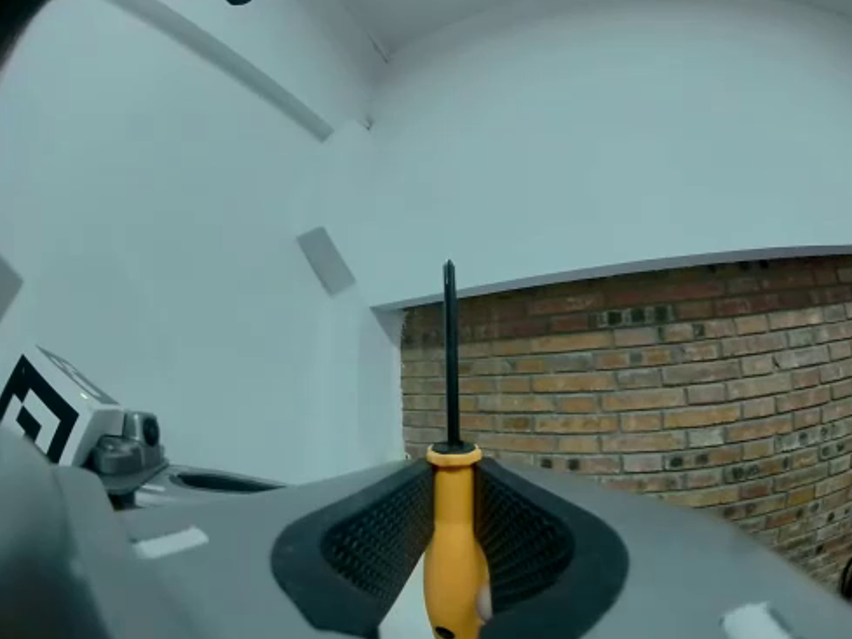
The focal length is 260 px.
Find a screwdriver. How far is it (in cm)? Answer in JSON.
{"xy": [453, 563], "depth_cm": 9.0}
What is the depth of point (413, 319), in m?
0.965
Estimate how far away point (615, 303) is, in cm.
68.4
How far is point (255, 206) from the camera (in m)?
0.641
